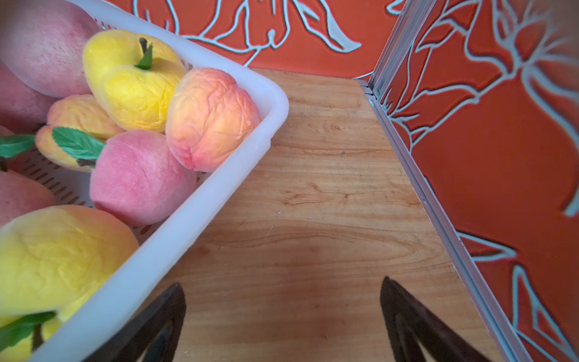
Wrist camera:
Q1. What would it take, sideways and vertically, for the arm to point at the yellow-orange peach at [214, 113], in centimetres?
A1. 4.9 centimetres left and 6.1 centimetres up should do it.

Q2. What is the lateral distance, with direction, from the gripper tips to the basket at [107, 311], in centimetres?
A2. Around 6.5 centimetres left.

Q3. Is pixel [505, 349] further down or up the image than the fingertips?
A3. Pixel [505, 349] is further down in the image.

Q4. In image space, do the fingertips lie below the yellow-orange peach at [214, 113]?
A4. Yes.

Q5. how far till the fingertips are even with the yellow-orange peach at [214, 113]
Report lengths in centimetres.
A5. 8.1 centimetres.

